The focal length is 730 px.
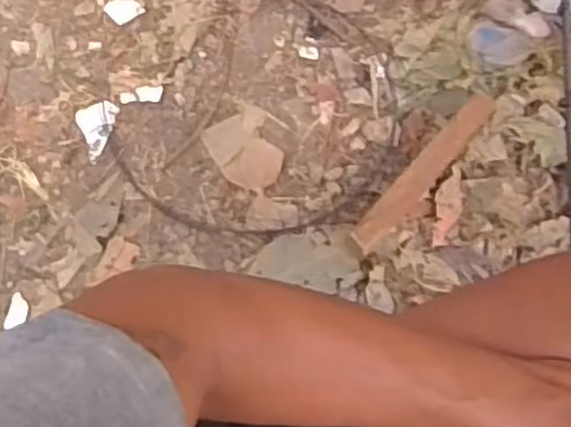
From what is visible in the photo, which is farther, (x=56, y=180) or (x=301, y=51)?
(x=301, y=51)

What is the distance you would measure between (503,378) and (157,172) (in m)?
0.63

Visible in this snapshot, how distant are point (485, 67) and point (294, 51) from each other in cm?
26.9

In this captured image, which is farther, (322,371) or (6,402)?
(322,371)

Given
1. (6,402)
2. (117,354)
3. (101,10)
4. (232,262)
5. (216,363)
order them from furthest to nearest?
(101,10)
(232,262)
(216,363)
(117,354)
(6,402)

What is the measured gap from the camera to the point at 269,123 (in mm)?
1008

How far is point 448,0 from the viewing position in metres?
1.08

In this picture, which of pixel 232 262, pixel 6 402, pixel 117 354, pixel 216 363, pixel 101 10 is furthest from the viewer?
pixel 101 10

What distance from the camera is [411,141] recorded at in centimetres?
99.5

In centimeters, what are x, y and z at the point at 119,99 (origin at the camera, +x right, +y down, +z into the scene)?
(-23.0, -15.8, 99.1)

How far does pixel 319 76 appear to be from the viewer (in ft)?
3.40

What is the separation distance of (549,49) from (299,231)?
1.419 ft

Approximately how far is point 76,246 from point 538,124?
637 millimetres

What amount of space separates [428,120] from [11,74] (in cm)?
58.3

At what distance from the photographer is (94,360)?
293 millimetres

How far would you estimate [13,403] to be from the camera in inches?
9.60

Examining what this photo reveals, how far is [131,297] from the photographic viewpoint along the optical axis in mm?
373

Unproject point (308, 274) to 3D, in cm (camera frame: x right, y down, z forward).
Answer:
(2.8, 7.7, 93.7)

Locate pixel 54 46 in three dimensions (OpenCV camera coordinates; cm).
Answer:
(-32.9, -23.9, 100.8)

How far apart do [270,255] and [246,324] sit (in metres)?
0.56

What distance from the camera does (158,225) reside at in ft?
3.06

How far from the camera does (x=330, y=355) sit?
0.39 meters

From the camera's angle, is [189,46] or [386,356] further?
[189,46]
